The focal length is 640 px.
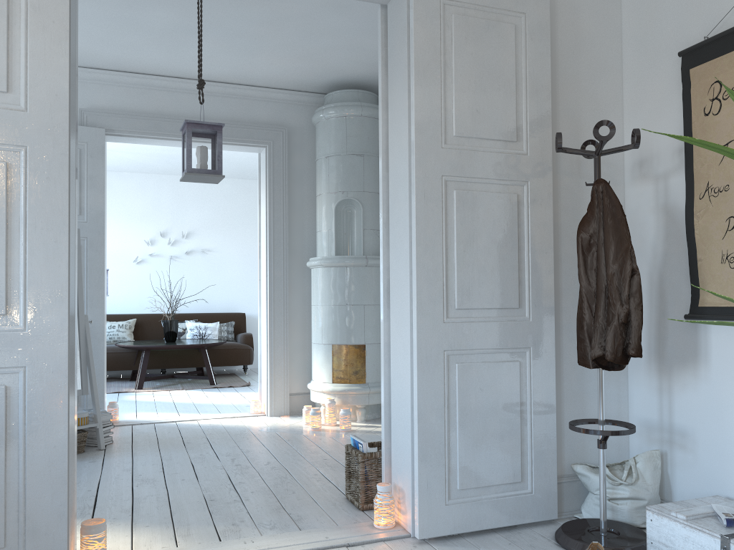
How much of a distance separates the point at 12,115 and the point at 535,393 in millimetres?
2234

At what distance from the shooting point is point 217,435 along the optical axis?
15.3ft

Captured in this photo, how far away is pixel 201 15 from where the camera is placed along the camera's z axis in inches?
149

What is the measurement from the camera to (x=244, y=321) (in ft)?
30.0

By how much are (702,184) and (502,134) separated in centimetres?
83

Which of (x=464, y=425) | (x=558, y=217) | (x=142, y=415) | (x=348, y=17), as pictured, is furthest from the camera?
(x=142, y=415)

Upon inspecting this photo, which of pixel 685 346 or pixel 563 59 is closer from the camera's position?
pixel 685 346

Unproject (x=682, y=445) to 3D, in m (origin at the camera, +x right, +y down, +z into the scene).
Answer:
(1.35, 0.68, 2.72)

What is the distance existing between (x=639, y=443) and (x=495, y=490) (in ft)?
2.60

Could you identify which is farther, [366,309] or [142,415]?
[142,415]

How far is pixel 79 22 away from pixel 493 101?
2967mm

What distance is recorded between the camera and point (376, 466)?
299 cm

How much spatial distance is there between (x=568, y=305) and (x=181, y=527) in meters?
1.98

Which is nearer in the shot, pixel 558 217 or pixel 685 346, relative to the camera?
pixel 685 346

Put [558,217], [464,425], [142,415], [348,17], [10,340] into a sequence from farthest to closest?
1. [142,415]
2. [348,17]
3. [558,217]
4. [464,425]
5. [10,340]

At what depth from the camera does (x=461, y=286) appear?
8.61 feet

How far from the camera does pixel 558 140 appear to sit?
257 centimetres

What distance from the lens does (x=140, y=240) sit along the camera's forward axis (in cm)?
889

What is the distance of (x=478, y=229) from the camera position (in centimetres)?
266

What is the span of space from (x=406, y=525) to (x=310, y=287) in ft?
10.4

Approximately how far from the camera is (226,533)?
8.79 feet

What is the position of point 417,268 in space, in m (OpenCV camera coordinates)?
(0.20, -0.07, 2.56)

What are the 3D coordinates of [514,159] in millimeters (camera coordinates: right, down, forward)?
(633, -547, 2730)
